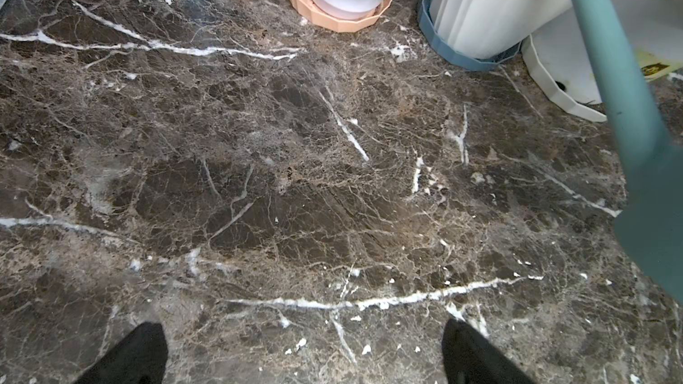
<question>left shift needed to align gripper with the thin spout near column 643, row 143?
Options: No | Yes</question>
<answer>No</answer>
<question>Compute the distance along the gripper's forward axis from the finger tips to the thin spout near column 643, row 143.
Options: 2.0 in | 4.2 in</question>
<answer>4.2 in</answer>
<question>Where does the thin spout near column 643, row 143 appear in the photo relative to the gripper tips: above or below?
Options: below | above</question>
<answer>above</answer>
